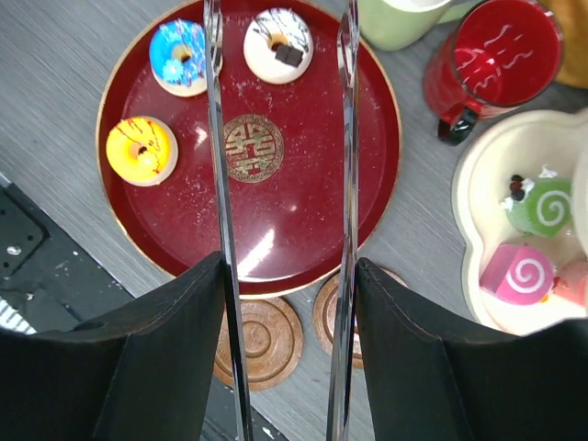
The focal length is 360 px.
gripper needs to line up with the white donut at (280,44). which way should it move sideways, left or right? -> left
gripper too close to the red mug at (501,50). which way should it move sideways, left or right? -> left
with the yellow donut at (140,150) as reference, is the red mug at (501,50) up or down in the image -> up
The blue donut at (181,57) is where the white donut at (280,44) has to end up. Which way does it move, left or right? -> left
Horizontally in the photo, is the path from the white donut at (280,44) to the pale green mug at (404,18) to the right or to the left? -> right
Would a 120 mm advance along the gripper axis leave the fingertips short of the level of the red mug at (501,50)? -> yep
